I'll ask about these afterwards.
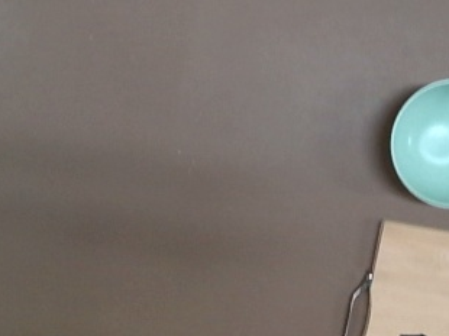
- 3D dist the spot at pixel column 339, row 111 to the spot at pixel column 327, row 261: 0.171 m.
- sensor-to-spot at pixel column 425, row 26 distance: 0.601 m.
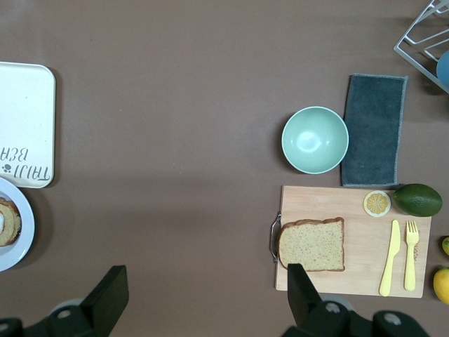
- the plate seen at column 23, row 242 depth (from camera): 0.583 m.
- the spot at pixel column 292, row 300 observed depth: 0.137 m.
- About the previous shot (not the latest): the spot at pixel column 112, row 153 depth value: 0.647 m.
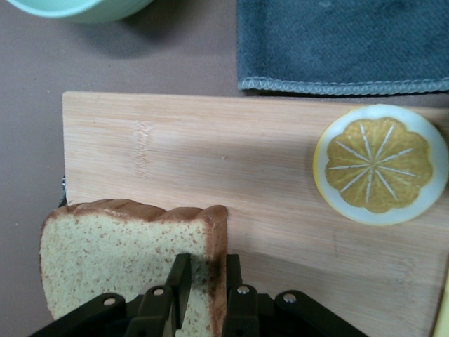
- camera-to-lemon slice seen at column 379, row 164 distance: 0.129 m.
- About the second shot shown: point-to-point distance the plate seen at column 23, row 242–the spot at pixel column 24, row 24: 0.465 m.
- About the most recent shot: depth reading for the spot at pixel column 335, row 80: 0.140 m.
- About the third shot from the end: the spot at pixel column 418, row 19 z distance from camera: 0.601 m.
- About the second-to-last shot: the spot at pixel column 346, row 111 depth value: 0.576 m.
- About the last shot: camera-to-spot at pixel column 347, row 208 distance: 0.138 m.
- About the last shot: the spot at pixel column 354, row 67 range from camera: 0.136 m.
